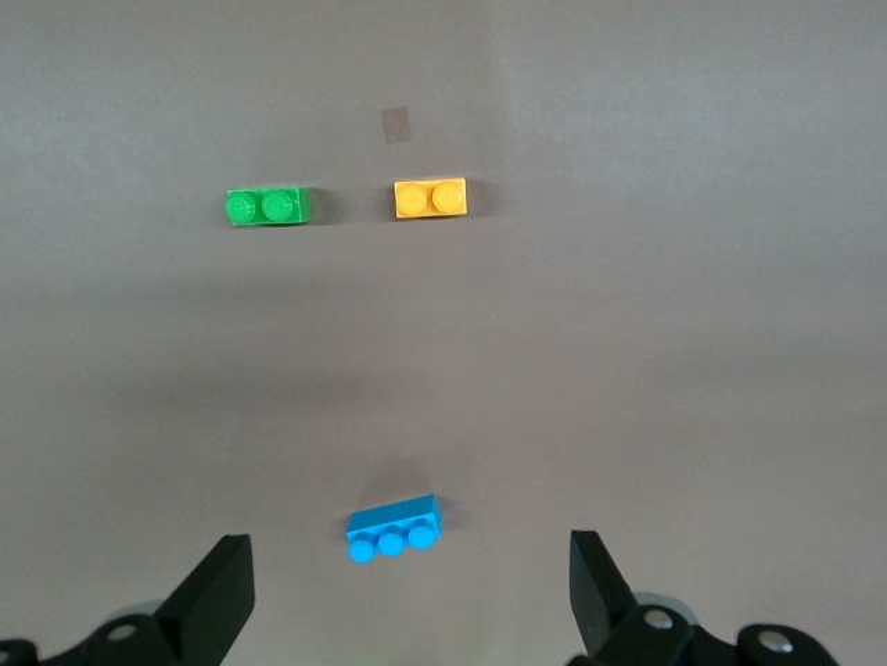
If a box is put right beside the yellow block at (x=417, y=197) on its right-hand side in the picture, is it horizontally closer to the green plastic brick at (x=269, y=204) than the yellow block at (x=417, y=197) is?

No.

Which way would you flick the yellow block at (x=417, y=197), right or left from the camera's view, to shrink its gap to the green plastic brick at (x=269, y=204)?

Left.

